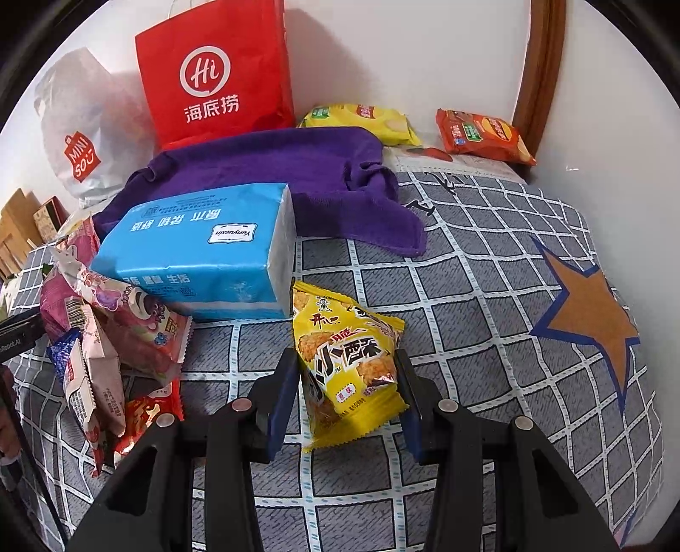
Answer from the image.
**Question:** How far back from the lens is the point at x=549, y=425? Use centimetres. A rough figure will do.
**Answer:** I'd say 11 centimetres.

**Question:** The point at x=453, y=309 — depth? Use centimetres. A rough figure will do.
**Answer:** About 17 centimetres from the camera.

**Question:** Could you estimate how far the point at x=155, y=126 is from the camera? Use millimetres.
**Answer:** 278 millimetres.

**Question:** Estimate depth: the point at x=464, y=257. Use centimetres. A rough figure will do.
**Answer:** Roughly 19 centimetres from the viewpoint.

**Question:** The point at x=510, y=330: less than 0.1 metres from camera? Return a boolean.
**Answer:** false

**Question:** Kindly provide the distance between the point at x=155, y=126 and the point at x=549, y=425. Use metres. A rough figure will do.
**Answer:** Around 0.58 metres, point to point.

